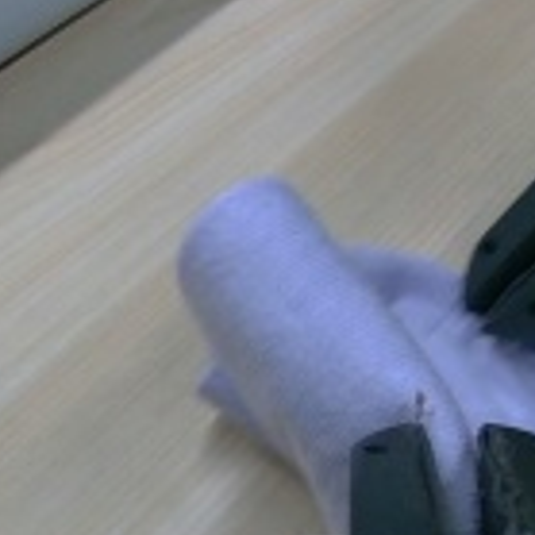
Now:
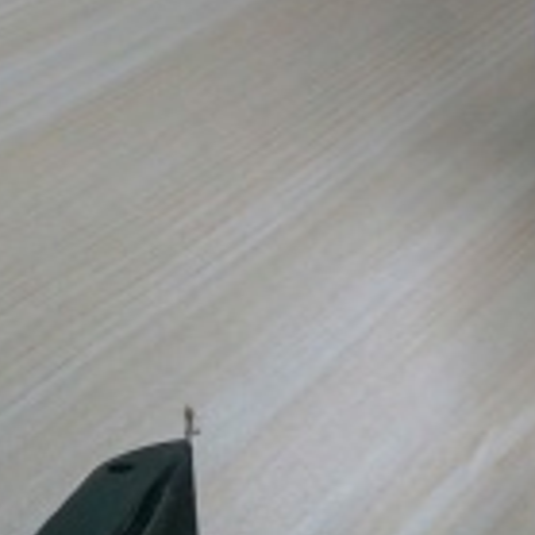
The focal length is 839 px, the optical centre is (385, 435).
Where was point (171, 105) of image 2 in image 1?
[70, 416]
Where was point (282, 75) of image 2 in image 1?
[185, 358]
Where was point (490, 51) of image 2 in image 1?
hidden
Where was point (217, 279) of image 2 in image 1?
out of view
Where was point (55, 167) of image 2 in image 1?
out of view
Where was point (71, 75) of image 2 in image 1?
out of view
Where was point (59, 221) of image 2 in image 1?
out of view
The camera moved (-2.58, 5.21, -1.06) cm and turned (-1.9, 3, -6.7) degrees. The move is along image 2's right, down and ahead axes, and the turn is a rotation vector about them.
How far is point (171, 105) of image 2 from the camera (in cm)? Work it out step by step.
Same point in image 1: (70, 416)
Lens distortion: small
Without the rotation = (70, 416) rotated by (1.9, -3, 6.7) degrees = (24, 347)
Shift in y = 347 - 105 = 242 px
Pixels from centre = 347 - 435 = -88 px
Depth = (focal length * move down - pixels from centre * move ahead) / shift = (839 * 5.21 - (-88) * (-1.06)) / 242 = (4371.19 - 93.28) / 242 = 4277.91 / 242 = 17.7 cm
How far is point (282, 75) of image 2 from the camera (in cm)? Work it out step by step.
Same point in image 1: (185, 358)
Lens distortion: small
Without the rotation = (185, 358) rotated by (1.9, -3, 6.7) degrees = (149, 303)
Shift in y = 303 - 75 = 228 px
Pixels from centre = 303 - 435 = -132 px
Depth = (focal length * move down - pixels from centre * move ahead) / shift = (839 * 5.21 - (-132) * (-1.06)) / 228 = (4371.19 - 139.92) / 228 = 4231.27 / 228 = 18.6 cm
